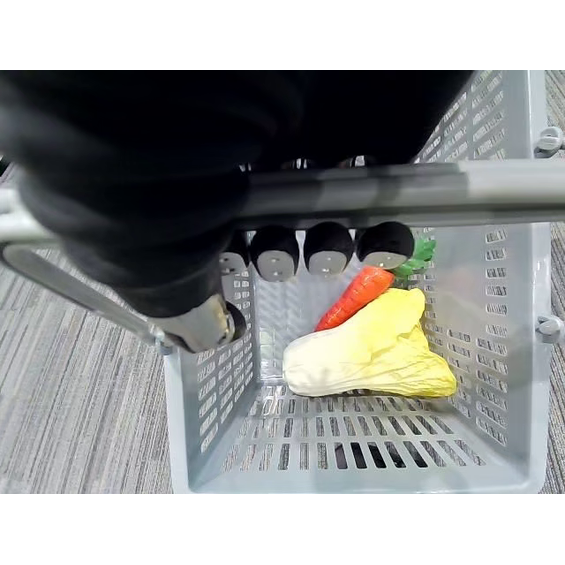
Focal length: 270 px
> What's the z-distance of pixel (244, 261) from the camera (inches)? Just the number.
3.6
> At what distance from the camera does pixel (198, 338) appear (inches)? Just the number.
3.6
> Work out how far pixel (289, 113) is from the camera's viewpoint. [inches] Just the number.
2.0
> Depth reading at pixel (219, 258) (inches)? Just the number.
2.7
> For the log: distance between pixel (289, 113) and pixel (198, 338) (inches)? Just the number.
2.7
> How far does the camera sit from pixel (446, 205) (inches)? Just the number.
2.7
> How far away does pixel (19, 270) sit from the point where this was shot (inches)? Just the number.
3.5
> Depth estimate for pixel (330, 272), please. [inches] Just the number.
3.4
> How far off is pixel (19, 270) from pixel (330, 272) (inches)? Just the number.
4.1
